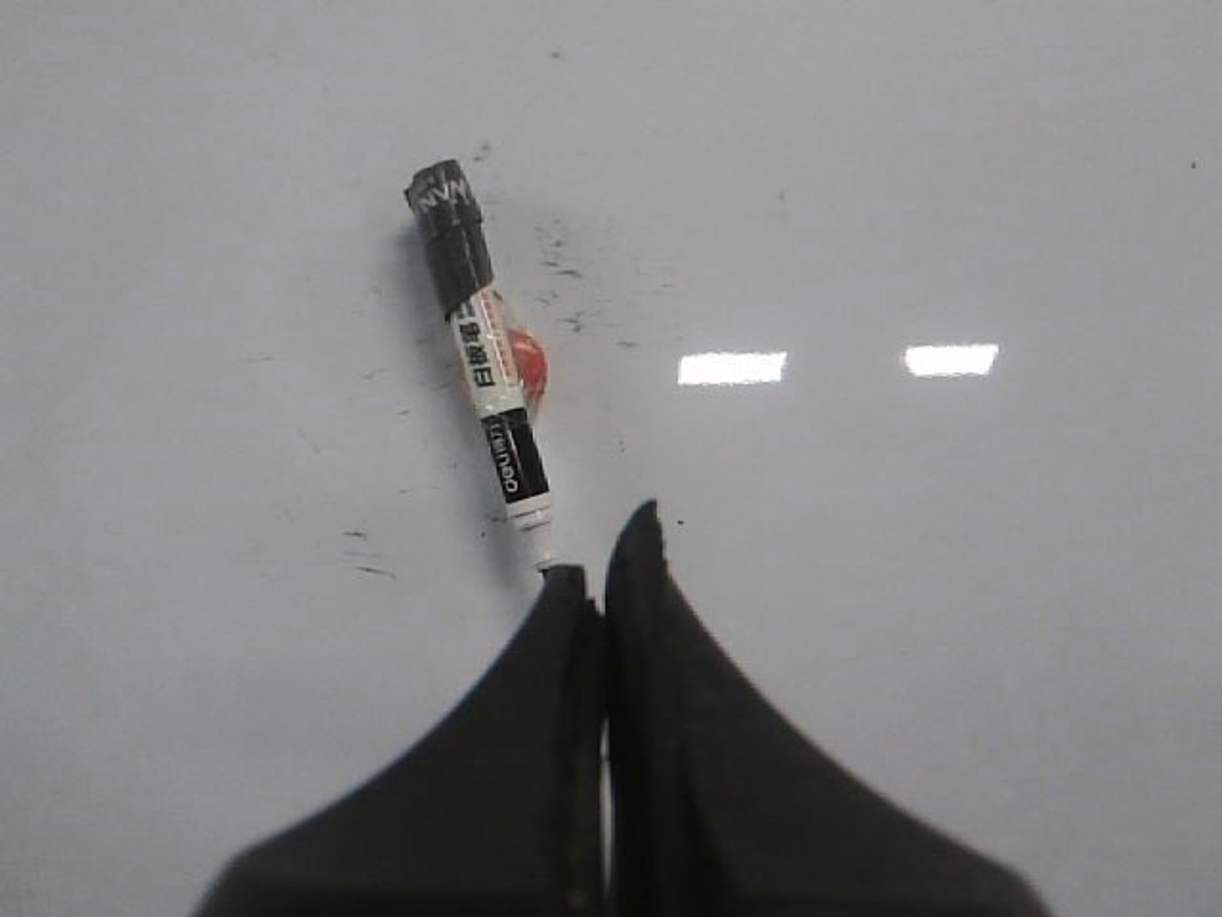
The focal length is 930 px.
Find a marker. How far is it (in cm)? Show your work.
Position in the image: (440, 195)
Edges: (431, 167), (551, 544)
Apparent size = √((551 − 431)² + (544 − 167)²) = 396 px
True size ≈ 12.5 cm
Distance from the camera = focal length × true size ÷ apparent size = 930 × 12.5 ÷ 396 = 29.4 cm
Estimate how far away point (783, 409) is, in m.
0.314
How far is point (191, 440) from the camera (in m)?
0.317
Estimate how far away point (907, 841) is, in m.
0.065
